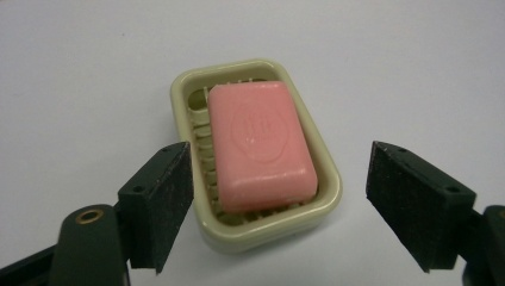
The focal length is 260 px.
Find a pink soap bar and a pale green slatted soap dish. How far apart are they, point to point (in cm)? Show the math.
Pink soap bar: at (266, 172), depth ≈ 13.7 cm
Pale green slatted soap dish: at (234, 232), depth ≈ 13.1 cm
Difference in the image plane ≈ 3.4 cm
Depth difference = 13.7 − 13.1 = 0.6 cm
Total distance = √(difference in the image plane² + depth difference²) = √(3.4² + 0.6²) = 3.5 cm
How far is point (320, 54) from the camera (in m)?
0.248
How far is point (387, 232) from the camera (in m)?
0.167
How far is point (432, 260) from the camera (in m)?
0.071
